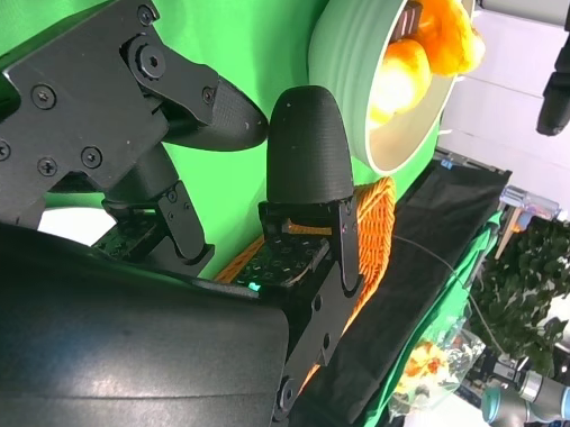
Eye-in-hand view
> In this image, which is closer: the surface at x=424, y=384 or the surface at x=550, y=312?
surface at x=424, y=384
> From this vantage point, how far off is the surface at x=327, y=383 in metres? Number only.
0.929
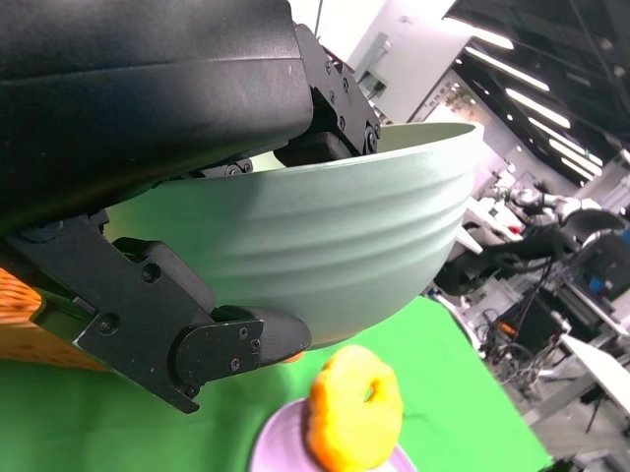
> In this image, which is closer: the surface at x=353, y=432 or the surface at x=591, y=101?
surface at x=353, y=432
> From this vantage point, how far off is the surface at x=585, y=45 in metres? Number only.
4.172
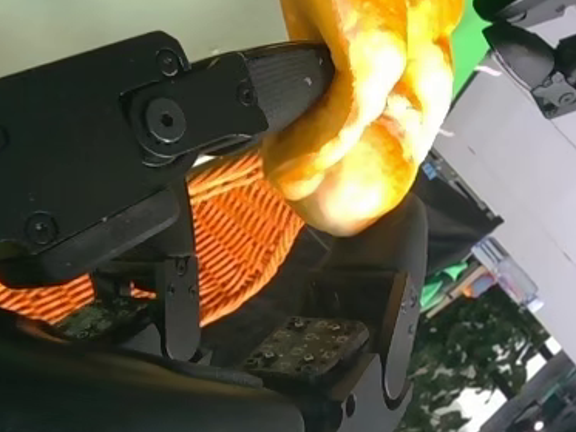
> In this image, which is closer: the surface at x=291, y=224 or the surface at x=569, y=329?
surface at x=291, y=224
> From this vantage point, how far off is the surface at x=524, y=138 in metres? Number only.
2.459
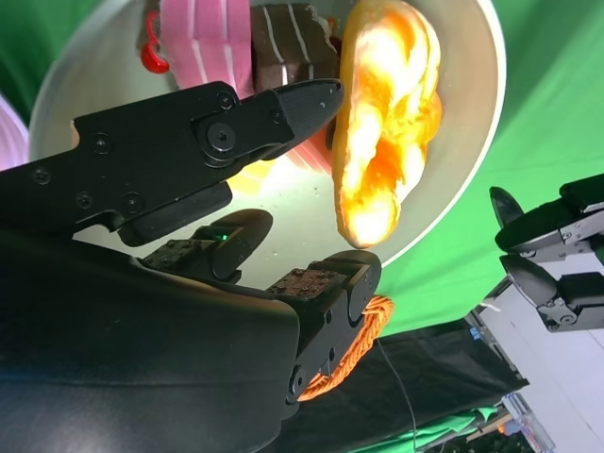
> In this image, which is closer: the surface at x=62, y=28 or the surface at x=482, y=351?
surface at x=62, y=28
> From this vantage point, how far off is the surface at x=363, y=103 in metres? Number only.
0.139
